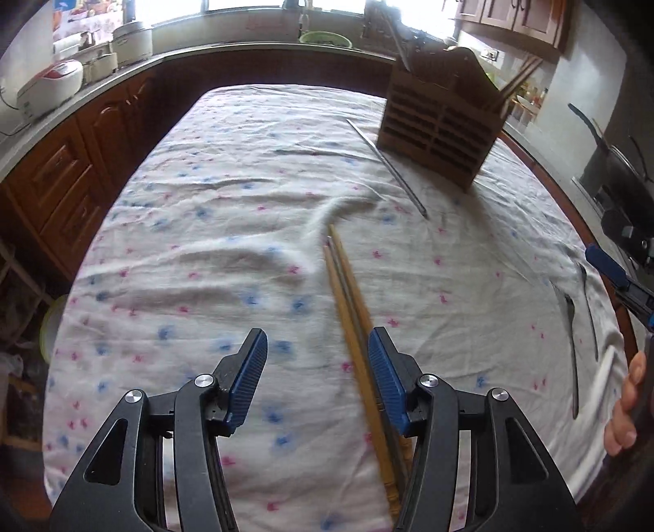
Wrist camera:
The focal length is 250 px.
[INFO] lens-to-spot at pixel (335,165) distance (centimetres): 26
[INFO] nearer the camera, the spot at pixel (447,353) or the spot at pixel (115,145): spot at pixel (447,353)
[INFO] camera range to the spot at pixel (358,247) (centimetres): 20
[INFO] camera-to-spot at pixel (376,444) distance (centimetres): 11
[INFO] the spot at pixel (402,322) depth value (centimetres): 16
